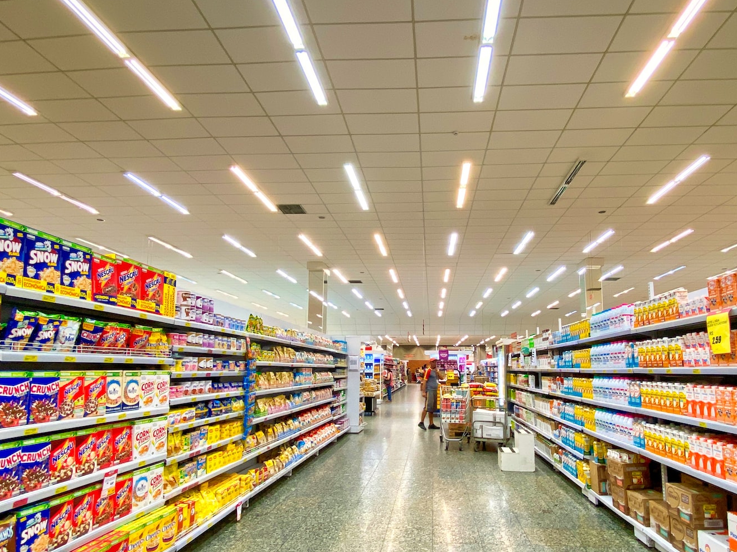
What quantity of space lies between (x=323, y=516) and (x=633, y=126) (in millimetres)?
5637

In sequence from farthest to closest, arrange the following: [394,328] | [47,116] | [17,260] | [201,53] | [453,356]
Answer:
[453,356]
[394,328]
[47,116]
[201,53]
[17,260]

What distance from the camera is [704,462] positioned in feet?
6.90

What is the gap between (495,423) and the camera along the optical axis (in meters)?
6.38

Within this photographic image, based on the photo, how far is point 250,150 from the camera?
223 inches

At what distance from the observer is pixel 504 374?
8.26 m

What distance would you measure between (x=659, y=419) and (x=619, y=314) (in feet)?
3.46

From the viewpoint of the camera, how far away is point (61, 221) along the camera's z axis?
9047mm

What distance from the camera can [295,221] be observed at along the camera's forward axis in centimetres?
811

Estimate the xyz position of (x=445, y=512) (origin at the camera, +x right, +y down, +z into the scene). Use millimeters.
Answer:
(811, 2400, 3497)

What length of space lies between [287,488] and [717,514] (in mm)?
4232

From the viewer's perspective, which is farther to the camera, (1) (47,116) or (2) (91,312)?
(1) (47,116)

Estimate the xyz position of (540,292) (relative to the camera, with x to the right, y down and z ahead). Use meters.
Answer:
(6.67, 0.72, 13.71)

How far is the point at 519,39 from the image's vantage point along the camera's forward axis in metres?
3.55

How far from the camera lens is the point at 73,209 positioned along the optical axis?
27.2 ft

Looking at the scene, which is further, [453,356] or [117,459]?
[453,356]

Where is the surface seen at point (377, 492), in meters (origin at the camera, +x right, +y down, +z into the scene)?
(0.15, 2.58, 4.22)

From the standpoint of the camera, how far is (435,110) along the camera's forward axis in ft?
15.0

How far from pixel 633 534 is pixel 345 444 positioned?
5460 millimetres

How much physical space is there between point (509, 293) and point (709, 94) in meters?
10.5

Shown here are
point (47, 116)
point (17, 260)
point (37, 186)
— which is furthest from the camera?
point (37, 186)

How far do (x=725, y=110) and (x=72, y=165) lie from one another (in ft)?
28.6

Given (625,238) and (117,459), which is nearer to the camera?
(117,459)
